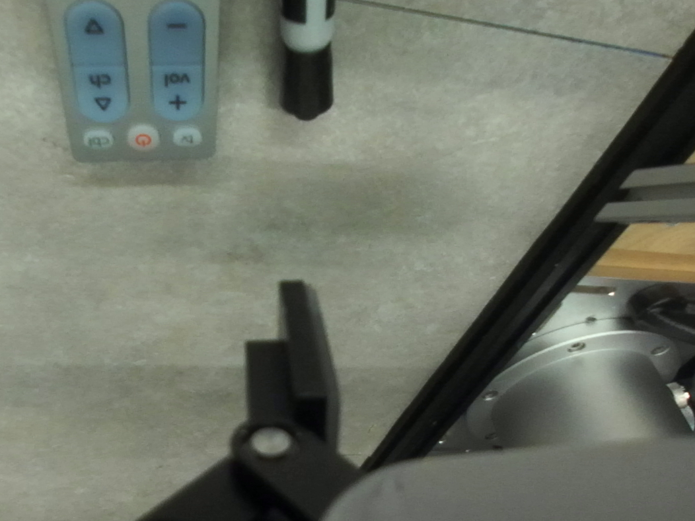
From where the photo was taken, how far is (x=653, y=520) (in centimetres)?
7.6

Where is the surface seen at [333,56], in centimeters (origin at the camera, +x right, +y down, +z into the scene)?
(-0.5, -6.8, 24.1)

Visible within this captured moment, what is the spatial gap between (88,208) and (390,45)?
0.414 ft

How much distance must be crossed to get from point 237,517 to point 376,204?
0.693 ft

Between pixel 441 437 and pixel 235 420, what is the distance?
127 millimetres

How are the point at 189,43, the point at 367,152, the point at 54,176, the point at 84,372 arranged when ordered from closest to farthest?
1. the point at 189,43
2. the point at 54,176
3. the point at 367,152
4. the point at 84,372

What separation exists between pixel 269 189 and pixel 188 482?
25.6 centimetres

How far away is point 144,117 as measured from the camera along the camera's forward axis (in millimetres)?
218

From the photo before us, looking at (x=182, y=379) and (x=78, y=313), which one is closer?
(x=78, y=313)

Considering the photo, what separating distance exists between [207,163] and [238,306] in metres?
0.088

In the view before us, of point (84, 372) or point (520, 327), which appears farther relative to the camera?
point (520, 327)

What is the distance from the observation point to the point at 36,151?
0.242 m

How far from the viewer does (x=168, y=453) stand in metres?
0.421

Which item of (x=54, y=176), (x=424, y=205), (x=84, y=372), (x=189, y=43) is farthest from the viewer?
(x=84, y=372)

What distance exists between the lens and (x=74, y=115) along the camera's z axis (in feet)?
0.694

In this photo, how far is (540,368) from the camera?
0.410 m

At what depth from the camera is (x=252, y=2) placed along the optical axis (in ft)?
0.725

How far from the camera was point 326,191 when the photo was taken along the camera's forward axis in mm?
287

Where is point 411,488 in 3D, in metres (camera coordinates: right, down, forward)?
(0.007, 0.025, 0.079)

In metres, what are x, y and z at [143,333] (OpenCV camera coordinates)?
(-0.098, 0.035, 0.331)

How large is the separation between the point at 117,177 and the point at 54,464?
232mm

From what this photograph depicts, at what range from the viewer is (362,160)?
0.279 metres
